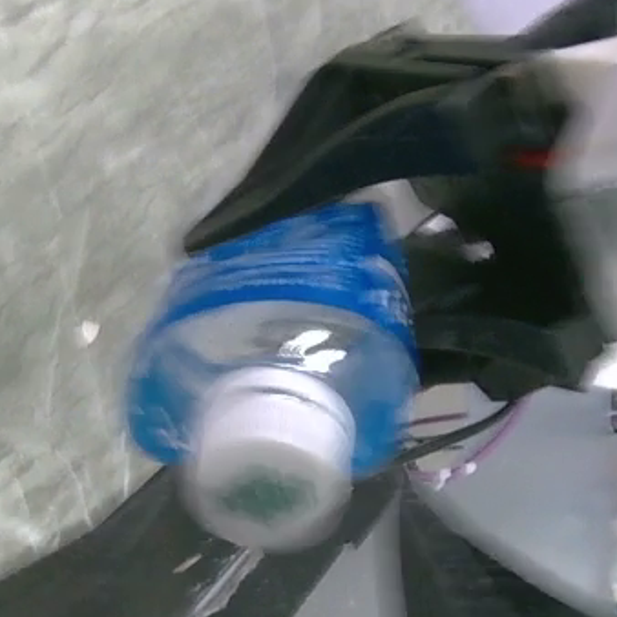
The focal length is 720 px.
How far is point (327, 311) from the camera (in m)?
0.15
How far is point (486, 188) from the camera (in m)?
0.19
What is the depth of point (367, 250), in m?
0.17
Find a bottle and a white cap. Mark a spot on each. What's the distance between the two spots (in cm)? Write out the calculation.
Bottle: pixel (274, 378), depth ≈ 13.9 cm
White cap: pixel (267, 475), depth ≈ 13.1 cm
Offset in the image plane ≈ 1.8 cm
Depth offset = 13.9 − 13.1 = 0.8 cm
Total distance = √(offset in the image plane² + depth offset²) = √(1.8² + 0.8²) = 2.0 cm
